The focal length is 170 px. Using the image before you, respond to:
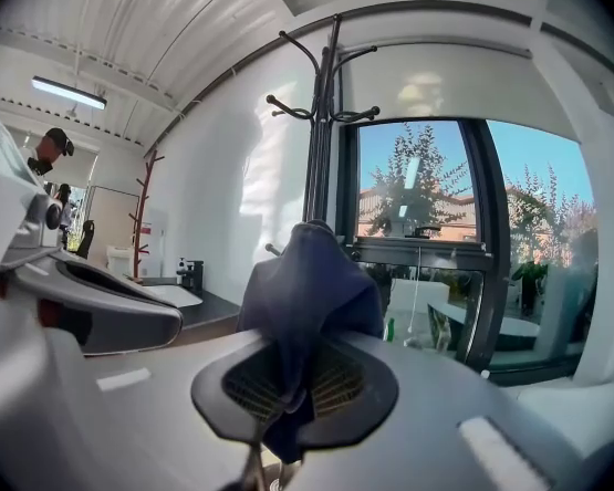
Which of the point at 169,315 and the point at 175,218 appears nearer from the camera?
the point at 169,315

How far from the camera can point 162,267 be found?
123.8 centimetres

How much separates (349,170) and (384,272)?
0.553 m

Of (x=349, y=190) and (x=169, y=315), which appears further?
(x=349, y=190)

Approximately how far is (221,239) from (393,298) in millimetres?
955

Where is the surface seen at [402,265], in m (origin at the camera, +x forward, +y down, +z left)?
(0.701, 0.093, -0.431)

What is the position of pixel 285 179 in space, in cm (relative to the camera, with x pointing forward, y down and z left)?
(68.2, -28.3, 8.9)

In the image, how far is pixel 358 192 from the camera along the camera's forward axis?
2.703 feet

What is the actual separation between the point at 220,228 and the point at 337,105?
971 mm

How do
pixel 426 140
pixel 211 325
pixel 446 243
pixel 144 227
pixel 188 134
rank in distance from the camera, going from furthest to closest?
pixel 188 134 → pixel 144 227 → pixel 426 140 → pixel 446 243 → pixel 211 325

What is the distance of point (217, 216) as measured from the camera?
0.874 meters

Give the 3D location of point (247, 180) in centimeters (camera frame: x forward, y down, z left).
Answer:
(79.2, -33.3, 30.5)

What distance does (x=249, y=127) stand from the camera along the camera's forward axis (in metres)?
0.850

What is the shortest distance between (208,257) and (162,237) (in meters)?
0.901

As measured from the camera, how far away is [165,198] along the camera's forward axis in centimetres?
136.6

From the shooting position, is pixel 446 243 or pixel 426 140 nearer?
pixel 446 243

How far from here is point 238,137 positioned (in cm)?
88.5

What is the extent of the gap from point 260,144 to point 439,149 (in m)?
0.931

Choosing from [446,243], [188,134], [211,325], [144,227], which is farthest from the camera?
[188,134]

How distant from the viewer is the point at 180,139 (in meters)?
1.433

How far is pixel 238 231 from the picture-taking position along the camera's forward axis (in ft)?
2.562

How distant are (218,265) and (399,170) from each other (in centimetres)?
106.6

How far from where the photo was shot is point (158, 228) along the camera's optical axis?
123.7cm
